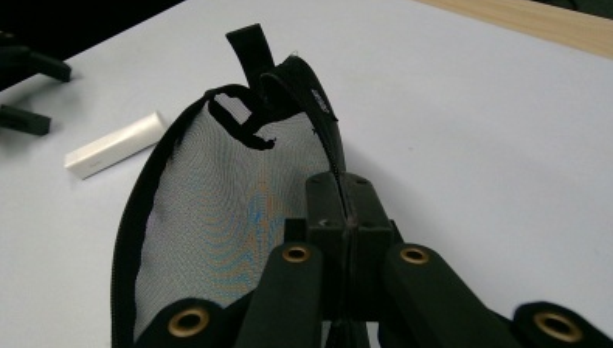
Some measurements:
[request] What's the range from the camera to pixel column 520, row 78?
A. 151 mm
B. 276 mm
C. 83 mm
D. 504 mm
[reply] B
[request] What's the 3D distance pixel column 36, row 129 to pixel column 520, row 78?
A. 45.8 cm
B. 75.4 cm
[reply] A
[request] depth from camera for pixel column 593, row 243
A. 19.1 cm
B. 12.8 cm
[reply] A
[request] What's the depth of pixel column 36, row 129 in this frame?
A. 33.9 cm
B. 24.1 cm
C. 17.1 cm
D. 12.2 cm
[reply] A
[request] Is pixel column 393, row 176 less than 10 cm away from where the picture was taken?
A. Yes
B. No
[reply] B
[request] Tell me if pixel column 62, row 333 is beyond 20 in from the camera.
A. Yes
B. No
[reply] B
